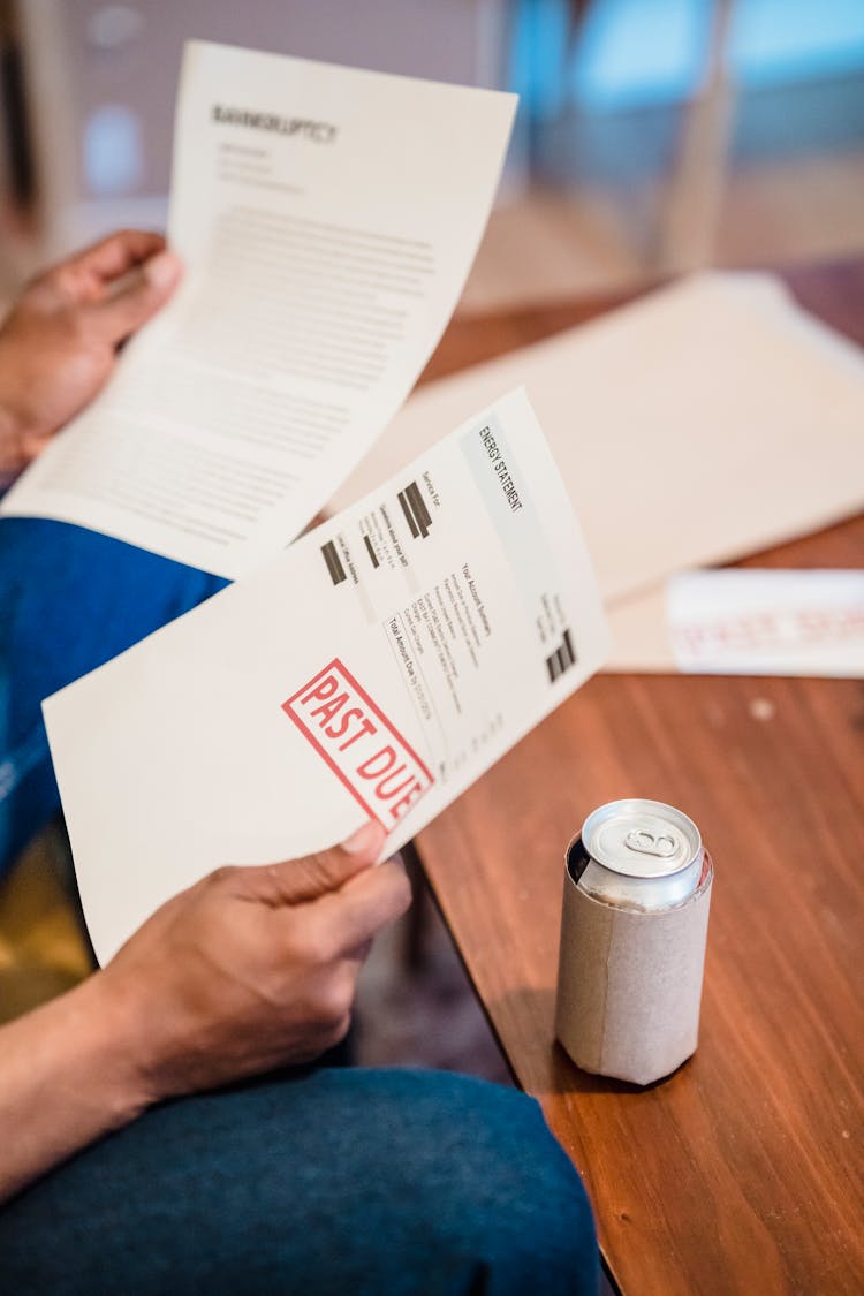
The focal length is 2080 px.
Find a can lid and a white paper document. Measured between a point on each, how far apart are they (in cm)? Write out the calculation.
Can lid: pixel (642, 839), depth ≈ 91.5 cm
White paper document: pixel (335, 680), depth ≈ 94.5 cm
Difference across the image ≈ 15.3 cm
Depth difference = 94.5 − 91.5 = 3.0 cm
Distance = √(difference across the image² + depth difference²) = √(15.3² + 3.0²) = 15.6 cm
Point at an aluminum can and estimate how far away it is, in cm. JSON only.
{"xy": [634, 940], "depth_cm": 90.0}
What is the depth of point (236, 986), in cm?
90.8
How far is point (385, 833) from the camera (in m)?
0.931
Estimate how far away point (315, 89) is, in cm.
116.1
